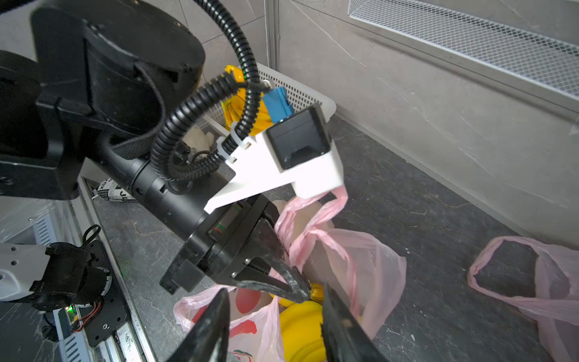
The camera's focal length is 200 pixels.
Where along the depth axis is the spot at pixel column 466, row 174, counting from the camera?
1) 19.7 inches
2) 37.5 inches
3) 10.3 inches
1)
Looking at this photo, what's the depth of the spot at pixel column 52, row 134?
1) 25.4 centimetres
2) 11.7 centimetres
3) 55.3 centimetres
2)
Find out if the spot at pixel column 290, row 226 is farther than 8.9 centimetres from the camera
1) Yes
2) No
1)
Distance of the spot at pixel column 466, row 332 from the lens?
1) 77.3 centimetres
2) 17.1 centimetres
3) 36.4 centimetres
3)
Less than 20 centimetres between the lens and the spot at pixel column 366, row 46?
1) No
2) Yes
1)
